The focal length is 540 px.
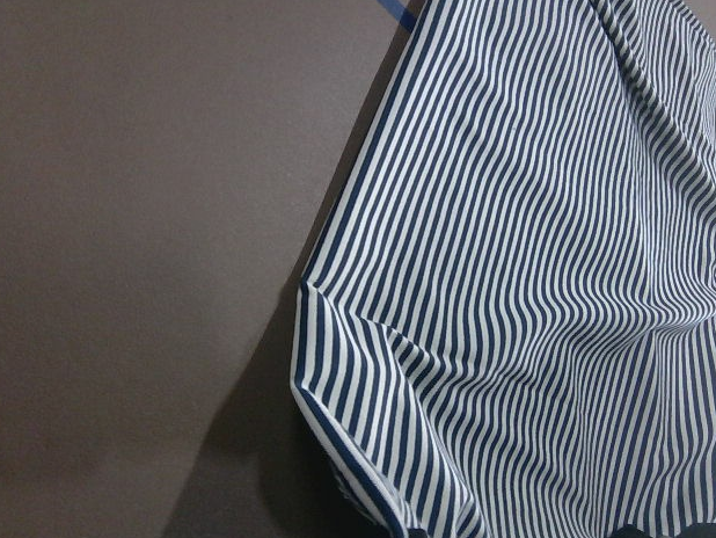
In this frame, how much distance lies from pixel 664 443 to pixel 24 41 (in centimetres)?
37.5

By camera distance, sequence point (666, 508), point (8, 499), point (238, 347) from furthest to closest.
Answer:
point (666, 508)
point (238, 347)
point (8, 499)

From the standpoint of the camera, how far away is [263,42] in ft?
0.703

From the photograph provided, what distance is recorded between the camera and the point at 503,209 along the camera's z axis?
280 millimetres

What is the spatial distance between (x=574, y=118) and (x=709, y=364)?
0.626 ft

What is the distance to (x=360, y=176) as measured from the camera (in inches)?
9.17

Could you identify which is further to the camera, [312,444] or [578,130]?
[578,130]

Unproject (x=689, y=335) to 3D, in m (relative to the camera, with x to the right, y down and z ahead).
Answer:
(0.220, 0.044, 0.356)

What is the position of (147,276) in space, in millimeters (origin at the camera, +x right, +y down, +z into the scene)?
(-70, 3, 179)

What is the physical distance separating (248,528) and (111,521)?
0.152 feet

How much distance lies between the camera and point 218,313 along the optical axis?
0.192 metres

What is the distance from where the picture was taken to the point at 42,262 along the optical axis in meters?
0.162

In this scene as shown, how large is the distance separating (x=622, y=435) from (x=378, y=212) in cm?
20.3

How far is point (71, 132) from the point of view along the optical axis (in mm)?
171

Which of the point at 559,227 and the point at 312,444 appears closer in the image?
the point at 312,444

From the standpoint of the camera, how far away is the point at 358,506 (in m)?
0.196

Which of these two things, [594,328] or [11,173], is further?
[594,328]

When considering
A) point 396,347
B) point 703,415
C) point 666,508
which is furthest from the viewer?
point 703,415

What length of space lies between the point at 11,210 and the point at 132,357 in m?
0.057

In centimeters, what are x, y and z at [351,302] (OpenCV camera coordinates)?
(-0.3, 1.4, 22.0)

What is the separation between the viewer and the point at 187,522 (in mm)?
177

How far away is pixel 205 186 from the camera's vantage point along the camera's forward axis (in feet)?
0.636

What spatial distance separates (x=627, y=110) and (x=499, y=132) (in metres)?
0.135
